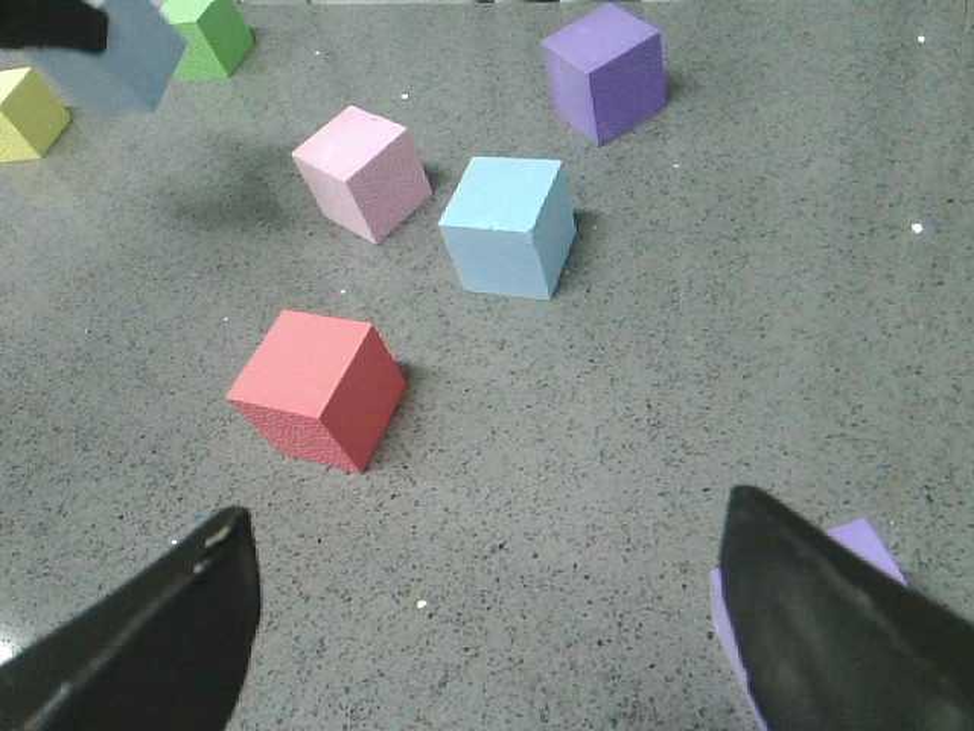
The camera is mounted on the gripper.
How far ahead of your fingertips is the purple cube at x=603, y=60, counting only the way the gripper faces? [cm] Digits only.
43.5

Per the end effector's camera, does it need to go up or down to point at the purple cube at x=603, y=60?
up

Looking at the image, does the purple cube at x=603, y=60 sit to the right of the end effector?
Yes.

